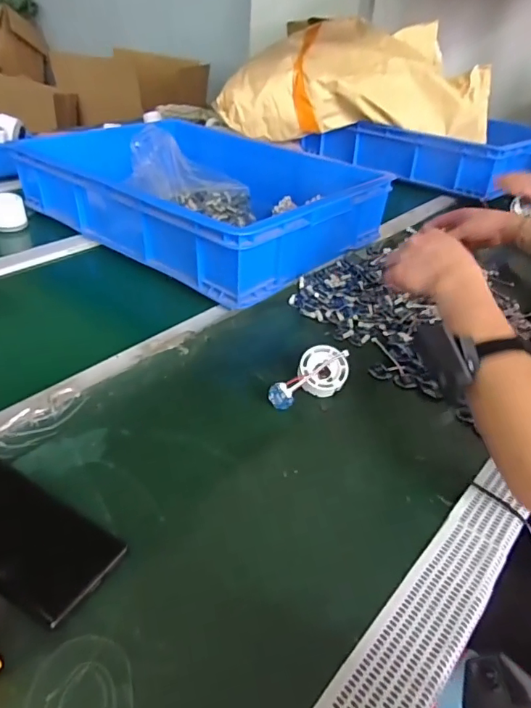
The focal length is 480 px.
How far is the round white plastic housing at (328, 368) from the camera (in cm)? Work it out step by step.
Opposite edges: (322, 344), (322, 398)
Physical size ~ 6.2 cm
Size in the image = 398 - 344 = 54 px
Distance = focal length * physical size / size in the image = 480 * 6.2 / 54 = 55.1 cm
